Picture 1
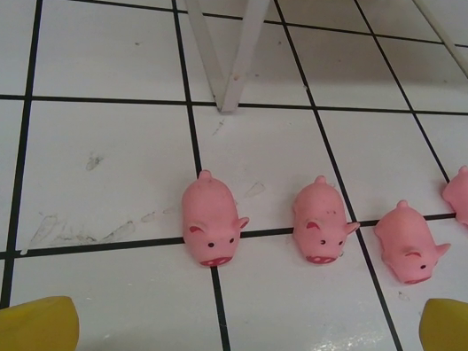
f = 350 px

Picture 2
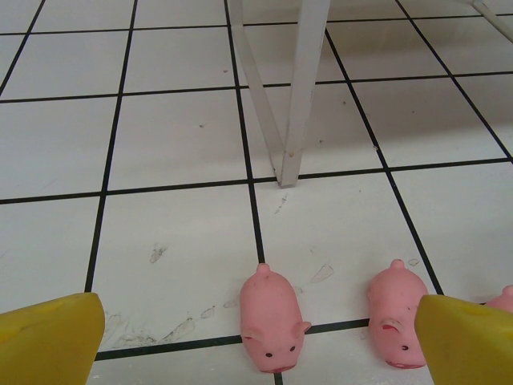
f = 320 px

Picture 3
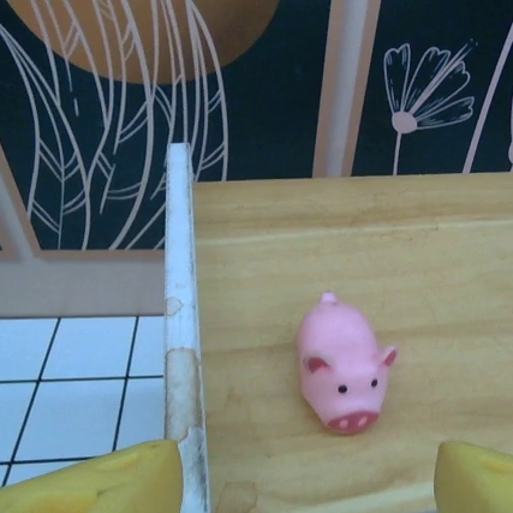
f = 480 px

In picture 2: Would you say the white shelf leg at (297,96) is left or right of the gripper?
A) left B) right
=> B
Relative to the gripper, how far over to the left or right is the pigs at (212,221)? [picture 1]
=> left 0.7 in
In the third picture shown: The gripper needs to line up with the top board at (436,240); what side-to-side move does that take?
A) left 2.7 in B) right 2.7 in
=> B
